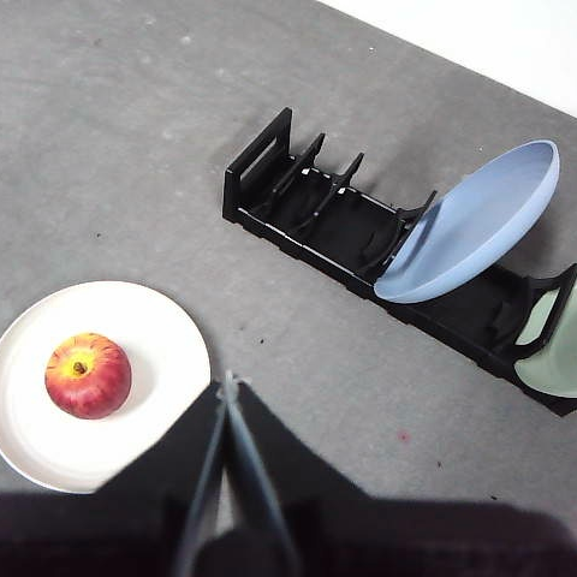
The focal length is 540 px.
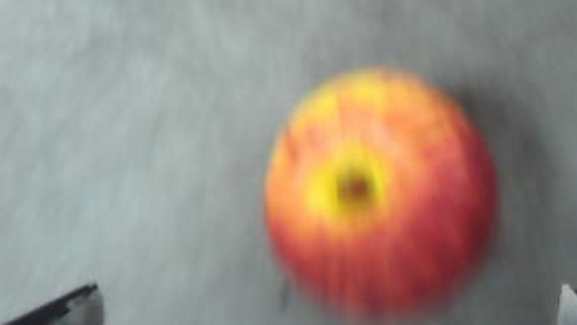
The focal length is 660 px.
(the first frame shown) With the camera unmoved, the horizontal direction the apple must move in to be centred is right.
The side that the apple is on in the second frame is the right.
